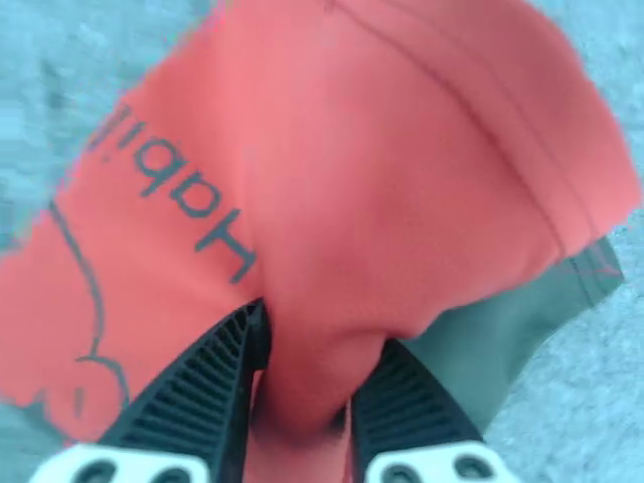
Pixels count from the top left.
**Question:** Which sits closer to the camera, the spot at pixel (161, 427) or the spot at pixel (623, 19), in this frame? Answer in a sentence.
**Answer:** The closer one is the spot at pixel (161, 427).

**Question:** Find the depth of the spot at pixel (144, 288). Tell me briefly.
**Answer:** Approximately 15.4 centimetres.

**Question:** What's the distance from my viewpoint to the spot at pixel (199, 23)? Tell me briefly.
**Answer:** About 17.3 centimetres from the camera.

**Question:** distance camera the spot at pixel (525, 446)
Tell me briefly.
**Answer:** Approximately 22.3 centimetres.

**Question:** Depth estimate for the spot at pixel (13, 39), please. Answer in a sentence.
**Answer:** The camera is 16.1 centimetres from the spot at pixel (13, 39).

**Question:** Along the viewing direction, how far away is the spot at pixel (626, 92)? Tell me briefly.
**Answer:** About 21.6 centimetres.

